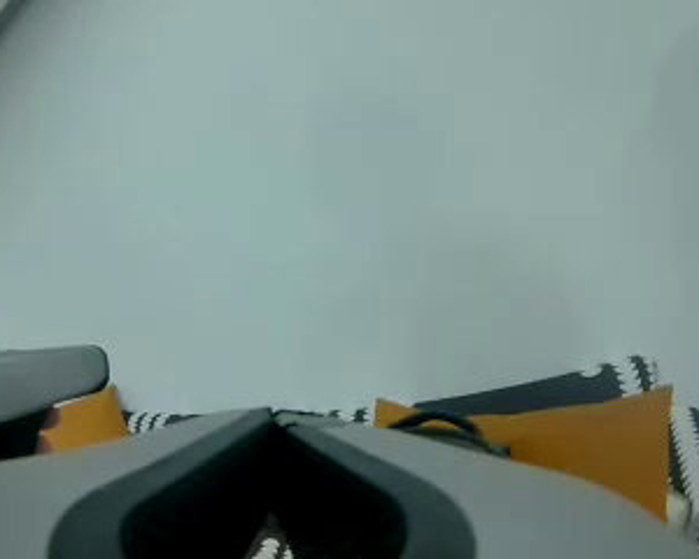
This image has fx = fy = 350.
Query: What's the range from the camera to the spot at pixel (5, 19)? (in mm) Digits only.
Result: 1029
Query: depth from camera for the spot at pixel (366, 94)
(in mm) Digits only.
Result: 737
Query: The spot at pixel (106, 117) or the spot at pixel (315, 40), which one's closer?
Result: spot at pixel (315, 40)
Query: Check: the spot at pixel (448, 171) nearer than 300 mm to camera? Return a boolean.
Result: false
